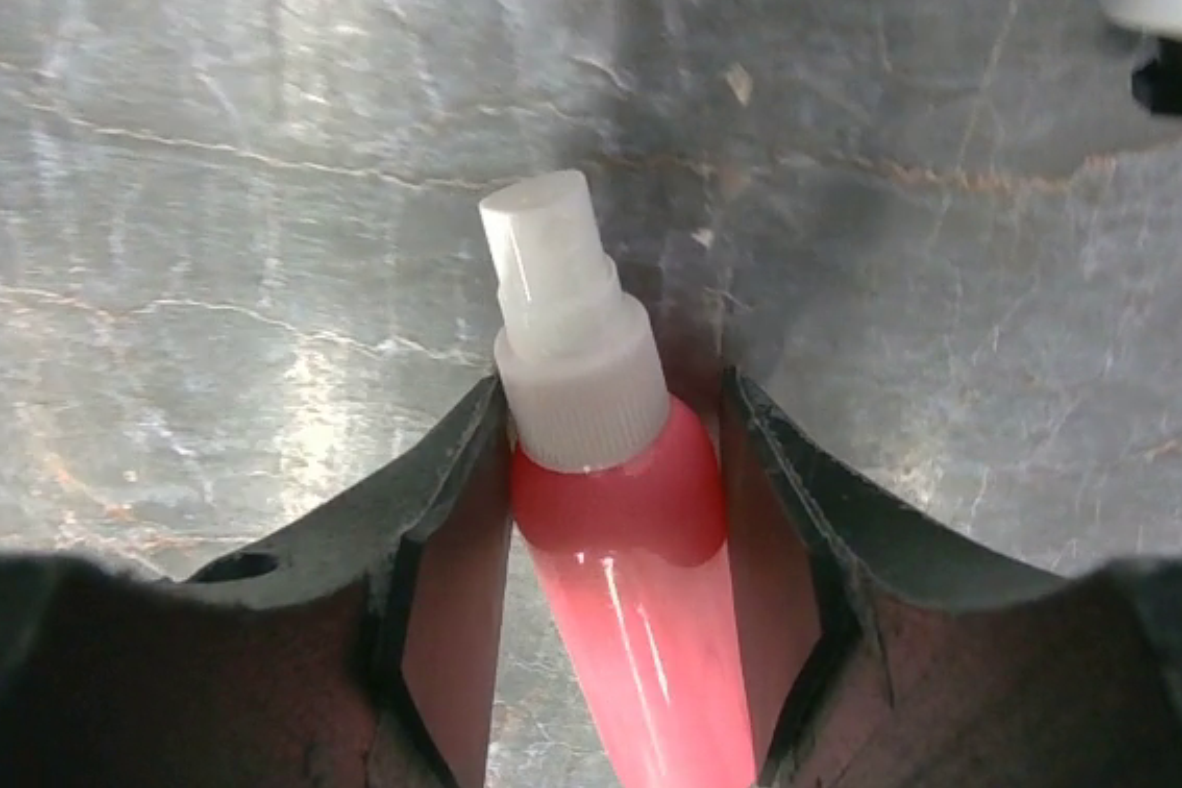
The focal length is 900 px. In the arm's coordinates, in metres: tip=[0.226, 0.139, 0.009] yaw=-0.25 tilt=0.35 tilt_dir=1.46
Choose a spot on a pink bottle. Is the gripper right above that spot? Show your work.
Pink bottle: pixel (618, 501)
Spot straight below the gripper: (619, 396)
Gap right in the picture ≈ 0.001 m
Gap up in the picture ≈ -0.001 m
Picture right, in the arm's axes = (cos(yaw), sin(yaw)) = (cos(-0.25), sin(-0.25)) = (0.969, -0.247)
Picture up, in the arm's axes = (-sin(yaw), cos(yaw)) = (0.247, 0.969)
Move = gap right × picture right + gap up × picture up = 0.001 × (0.969, -0.247) + (-0.001) × (0.247, 0.969) = (0.001, -0.001) m
Goal = tip + move = (0.226, 0.139) + (0.001, -0.001) = (0.227, 0.138) m
Distance to move = √(0.001² + (-0.001)²) = 0.001 m
Lined up (within 0.02 m)? 0.001 < 0.02, so yes
